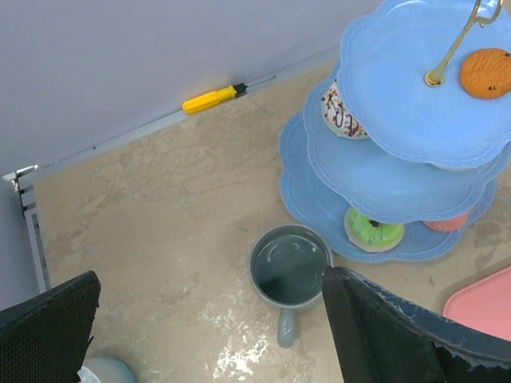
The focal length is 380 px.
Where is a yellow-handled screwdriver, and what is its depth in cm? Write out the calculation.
Location: (210, 99)
Opposite edges: (182, 109), (274, 76)
Size in the image = √((274 - 182)² + (109 - 76)²) = 98 px
Actual size ≈ 14.6 cm
Distance from the camera = focal length · actual size / size in the image = 380 · 14.6 / 98 = 56.6 cm
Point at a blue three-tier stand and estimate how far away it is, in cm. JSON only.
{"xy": [402, 174], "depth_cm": 37.7}
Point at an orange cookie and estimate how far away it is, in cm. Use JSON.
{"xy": [489, 72], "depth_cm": 28.2}
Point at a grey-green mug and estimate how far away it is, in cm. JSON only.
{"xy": [288, 270], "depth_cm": 46.5}
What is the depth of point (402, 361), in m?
0.09
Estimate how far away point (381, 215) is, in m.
0.36
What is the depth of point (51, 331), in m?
0.10
